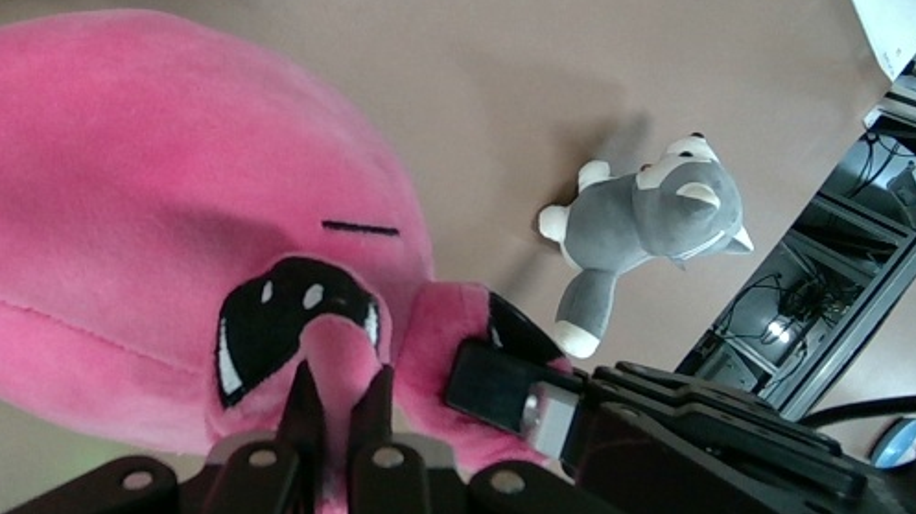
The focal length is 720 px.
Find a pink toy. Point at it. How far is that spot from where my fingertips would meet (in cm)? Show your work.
Where the fingertips would meet: at (342, 430), depth: about 16.4 cm
Pink toy: at (117, 212), depth: about 22.1 cm
Forward = object depth - fingertip depth = 22.1 - 16.4 = 5.7 cm
Right of the fingertips: about -7.4 cm
Down from the fingertips: about -4.6 cm
Straight-line distance = sqrt(forward^2 + right^2 + down^2) = sqrt(5.7^2 + (-7.4)^2 + (-4.6)^2) = 10.4 cm
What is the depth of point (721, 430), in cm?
23.9
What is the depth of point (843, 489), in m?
0.219
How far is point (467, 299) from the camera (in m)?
0.275
